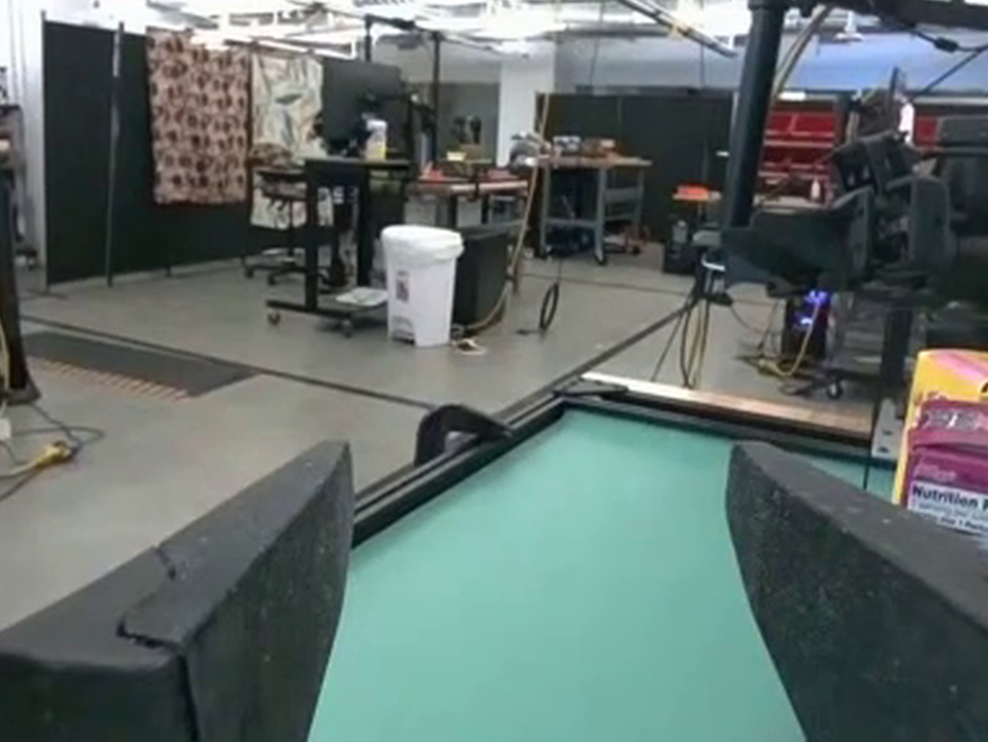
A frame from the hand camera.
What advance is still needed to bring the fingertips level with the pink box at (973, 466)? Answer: 14 centimetres
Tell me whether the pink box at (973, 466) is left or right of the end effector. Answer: right
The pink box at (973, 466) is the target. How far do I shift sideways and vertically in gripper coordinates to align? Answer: 15 centimetres right; 8 centimetres down
